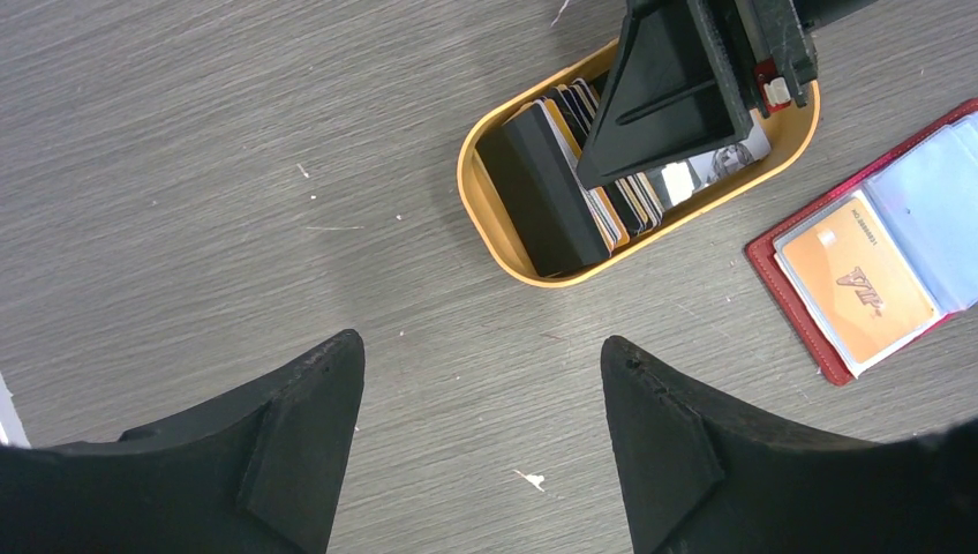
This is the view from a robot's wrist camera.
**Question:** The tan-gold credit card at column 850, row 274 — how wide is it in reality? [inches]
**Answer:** 2.3

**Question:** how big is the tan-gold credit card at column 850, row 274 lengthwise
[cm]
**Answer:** 9.1

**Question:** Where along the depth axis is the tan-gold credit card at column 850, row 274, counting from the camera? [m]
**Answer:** 0.291

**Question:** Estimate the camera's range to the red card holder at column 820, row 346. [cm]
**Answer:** 29.9

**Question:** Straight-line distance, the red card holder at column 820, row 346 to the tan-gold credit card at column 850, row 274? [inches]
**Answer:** 1.8

